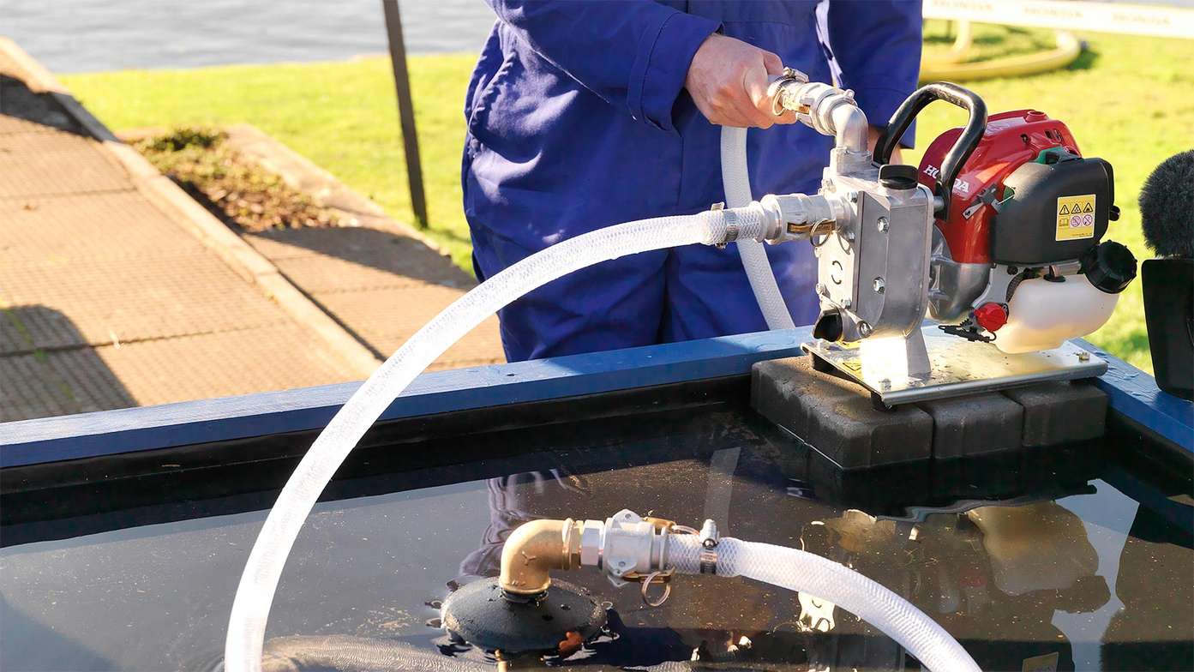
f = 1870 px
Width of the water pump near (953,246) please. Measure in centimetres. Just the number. 28
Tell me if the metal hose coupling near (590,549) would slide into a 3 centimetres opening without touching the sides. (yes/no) no
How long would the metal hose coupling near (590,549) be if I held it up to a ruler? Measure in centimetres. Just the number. 17
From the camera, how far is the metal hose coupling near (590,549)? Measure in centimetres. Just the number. 148
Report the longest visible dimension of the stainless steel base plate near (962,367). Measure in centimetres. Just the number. 29
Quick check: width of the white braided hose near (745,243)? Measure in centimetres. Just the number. 3
